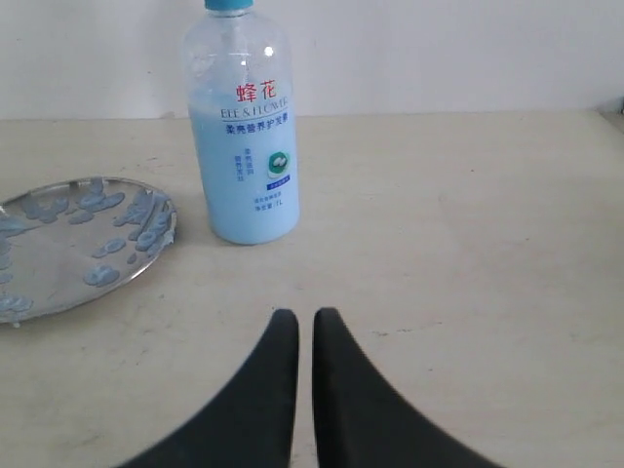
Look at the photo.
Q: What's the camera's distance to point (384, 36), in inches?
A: 24.4 inches
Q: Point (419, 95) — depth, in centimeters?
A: 66.5 centimeters
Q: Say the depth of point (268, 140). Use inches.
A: 15.1 inches
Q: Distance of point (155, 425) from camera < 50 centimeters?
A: Yes
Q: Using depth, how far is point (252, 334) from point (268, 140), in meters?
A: 0.150 meters
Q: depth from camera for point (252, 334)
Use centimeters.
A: 35.1 centimeters
